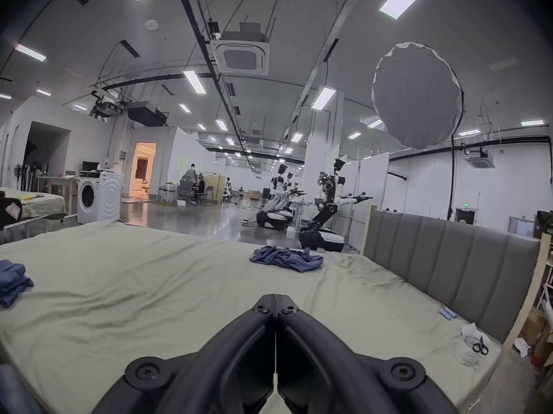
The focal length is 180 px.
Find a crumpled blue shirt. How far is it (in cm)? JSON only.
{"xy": [285, 259], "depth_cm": 85.1}
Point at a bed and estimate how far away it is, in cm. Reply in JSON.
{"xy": [165, 307], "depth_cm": 38.1}
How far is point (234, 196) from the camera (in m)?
7.400
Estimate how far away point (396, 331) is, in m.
0.392
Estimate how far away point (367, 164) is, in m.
3.061
